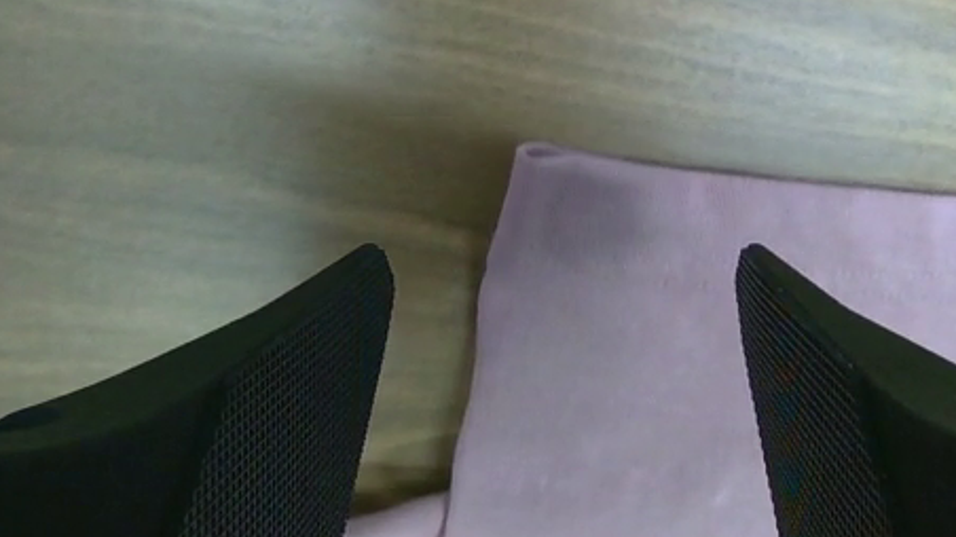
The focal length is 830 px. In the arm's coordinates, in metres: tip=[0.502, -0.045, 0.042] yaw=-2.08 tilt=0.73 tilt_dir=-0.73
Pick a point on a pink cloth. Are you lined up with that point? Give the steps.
Pink cloth: at (614, 525)
Where the gripper would land if lowered straight down: (542, 217)
Gap right in the picture ≈ 0.015 m
Gap up in the picture ≈ -0.075 m
Picture right, in the arm's axes = (cos(yaw), sin(yaw)) = (cos(-2.08), sin(-2.08)) = (-0.487, -0.873)
Picture up, in the arm's axes = (-sin(yaw), cos(yaw)) = (0.873, -0.487)
Move = gap right × picture right + gap up × picture up = 0.015 × (-0.487, -0.873) + (-0.075) × (0.873, -0.487) = (-0.073, 0.023) m
Target = tip + move = (0.502, -0.045) + (-0.073, 0.023) = (0.429, -0.022) m
Length of the move = √((-0.073)² + 0.023²) = 0.077 m
Lined up (within 0.02 m)? 0.077 ≥ 0.02, so no
